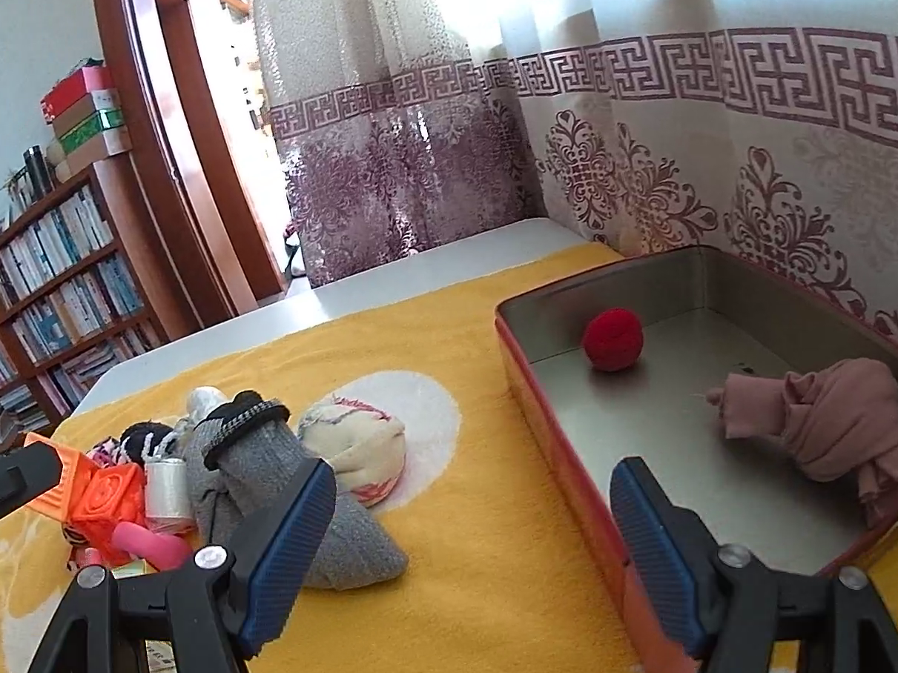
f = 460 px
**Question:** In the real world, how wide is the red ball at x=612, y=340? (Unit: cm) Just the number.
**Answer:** 4.1

